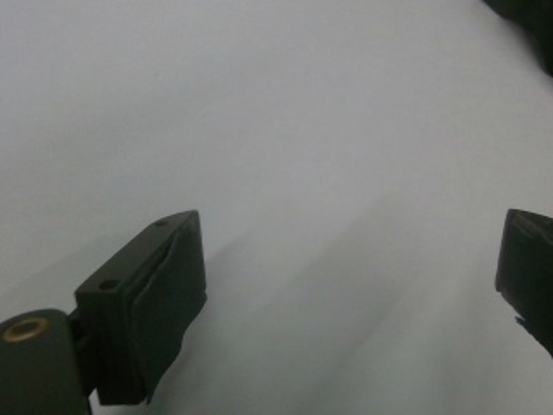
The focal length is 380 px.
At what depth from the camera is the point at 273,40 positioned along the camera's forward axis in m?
0.172

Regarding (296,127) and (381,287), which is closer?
(381,287)

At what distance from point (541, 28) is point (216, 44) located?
0.182 meters

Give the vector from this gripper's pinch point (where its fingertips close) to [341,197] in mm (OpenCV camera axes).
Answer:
(3, -10, 24)

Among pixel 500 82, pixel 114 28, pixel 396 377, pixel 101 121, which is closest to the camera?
pixel 396 377

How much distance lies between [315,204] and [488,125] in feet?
0.332

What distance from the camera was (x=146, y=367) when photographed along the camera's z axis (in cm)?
6.8

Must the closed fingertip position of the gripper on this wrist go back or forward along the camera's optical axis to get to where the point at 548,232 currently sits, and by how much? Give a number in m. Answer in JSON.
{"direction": "back", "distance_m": 0.036}

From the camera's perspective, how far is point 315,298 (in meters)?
0.115

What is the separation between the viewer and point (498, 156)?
0.159 m

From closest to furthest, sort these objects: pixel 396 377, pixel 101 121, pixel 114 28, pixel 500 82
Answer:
1. pixel 396 377
2. pixel 101 121
3. pixel 114 28
4. pixel 500 82

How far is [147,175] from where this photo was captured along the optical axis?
128 mm

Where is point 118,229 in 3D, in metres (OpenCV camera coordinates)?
(-0.047, 0.007, 0.117)

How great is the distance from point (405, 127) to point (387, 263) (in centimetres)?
6.7

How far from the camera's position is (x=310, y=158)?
0.142 meters

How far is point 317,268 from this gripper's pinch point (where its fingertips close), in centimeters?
1.8

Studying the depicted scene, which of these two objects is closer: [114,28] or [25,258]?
[25,258]

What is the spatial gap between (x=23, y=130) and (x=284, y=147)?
0.086 m

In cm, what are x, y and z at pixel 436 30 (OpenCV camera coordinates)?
(8.9, -9.9, 20.0)

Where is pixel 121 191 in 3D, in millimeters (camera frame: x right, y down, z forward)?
(-49, -5, 124)

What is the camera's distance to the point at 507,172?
15.5cm

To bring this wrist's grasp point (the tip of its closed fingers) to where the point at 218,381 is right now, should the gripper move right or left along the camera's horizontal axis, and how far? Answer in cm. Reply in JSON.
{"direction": "left", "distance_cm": 3.6}

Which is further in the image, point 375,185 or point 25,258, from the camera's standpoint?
point 375,185

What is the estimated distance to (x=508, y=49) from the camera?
20.4cm

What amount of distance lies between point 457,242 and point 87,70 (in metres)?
0.152

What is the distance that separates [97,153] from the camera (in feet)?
0.424

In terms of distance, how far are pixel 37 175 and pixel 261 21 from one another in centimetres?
11.7
